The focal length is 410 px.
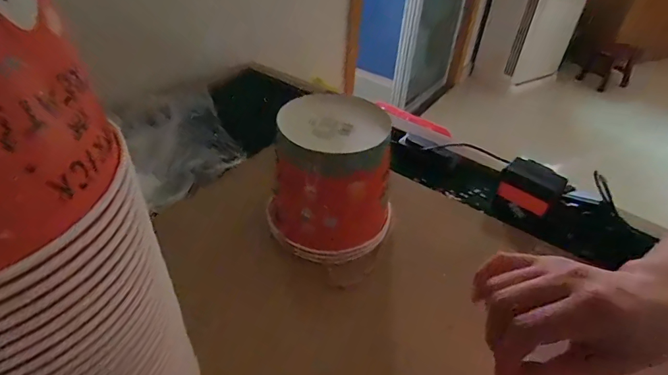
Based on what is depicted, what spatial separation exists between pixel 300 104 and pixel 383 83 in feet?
6.448

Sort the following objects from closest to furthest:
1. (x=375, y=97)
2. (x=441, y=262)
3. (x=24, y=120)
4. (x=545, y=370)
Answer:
1. (x=24, y=120)
2. (x=545, y=370)
3. (x=441, y=262)
4. (x=375, y=97)

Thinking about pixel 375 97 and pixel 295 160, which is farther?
pixel 375 97

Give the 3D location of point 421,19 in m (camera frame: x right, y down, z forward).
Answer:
(0.436, -0.840, 2.067)

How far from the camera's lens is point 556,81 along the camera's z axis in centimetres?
247.6

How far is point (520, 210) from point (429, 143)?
177 millimetres

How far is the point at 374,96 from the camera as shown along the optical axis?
2.408m

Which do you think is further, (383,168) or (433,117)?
(433,117)

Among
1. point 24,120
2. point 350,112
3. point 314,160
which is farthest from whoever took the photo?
point 350,112

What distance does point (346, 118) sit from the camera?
480 mm

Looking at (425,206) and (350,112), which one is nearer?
(350,112)

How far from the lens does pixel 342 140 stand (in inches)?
17.66

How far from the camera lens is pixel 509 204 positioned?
1.910 feet

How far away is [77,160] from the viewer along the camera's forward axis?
0.576 ft

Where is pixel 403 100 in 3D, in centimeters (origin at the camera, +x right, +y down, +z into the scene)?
(40.9, -51.4, 243.8)

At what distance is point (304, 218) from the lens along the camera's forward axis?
0.466 meters

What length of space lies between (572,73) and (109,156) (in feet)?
9.345

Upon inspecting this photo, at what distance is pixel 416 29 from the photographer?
2121mm

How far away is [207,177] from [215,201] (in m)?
0.036

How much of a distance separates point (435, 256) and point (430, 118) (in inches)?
79.55

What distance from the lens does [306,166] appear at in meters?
0.437

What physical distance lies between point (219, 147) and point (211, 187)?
3.26 inches

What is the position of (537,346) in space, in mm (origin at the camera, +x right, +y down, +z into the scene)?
(124, 97, 251)
